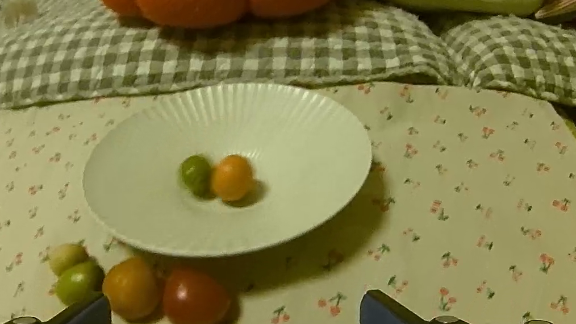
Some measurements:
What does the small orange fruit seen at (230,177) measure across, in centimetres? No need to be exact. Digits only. 3
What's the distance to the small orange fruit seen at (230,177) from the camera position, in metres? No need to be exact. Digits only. 0.30
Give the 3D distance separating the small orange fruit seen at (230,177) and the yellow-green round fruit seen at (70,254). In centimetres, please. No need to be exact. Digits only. 12
